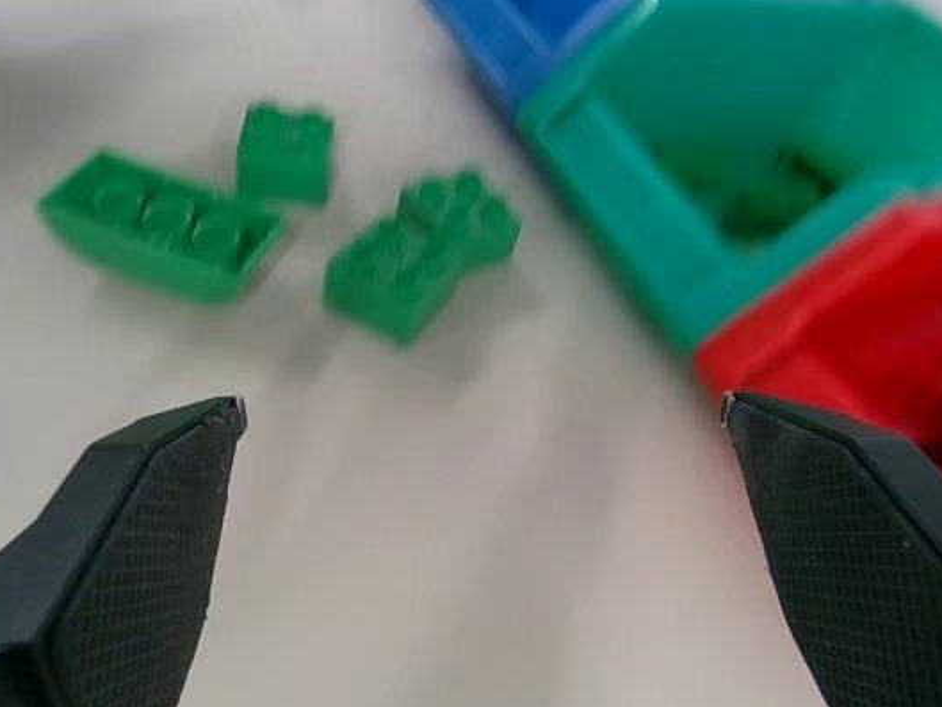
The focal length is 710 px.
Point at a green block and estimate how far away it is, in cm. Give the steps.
Pixel: (166, 232)
Endpoints: (53, 190), (259, 266)
Apparent span = sqrt((259 - 53)^2 + (266 - 190)^2) = 220 px
True span: about 6.1 cm
Distance = focal length * true span / apparent span = 710 * 6.1 / 220 = 19.7 cm
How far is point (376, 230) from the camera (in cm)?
22.3
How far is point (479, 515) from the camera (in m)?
0.184
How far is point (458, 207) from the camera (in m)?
0.233
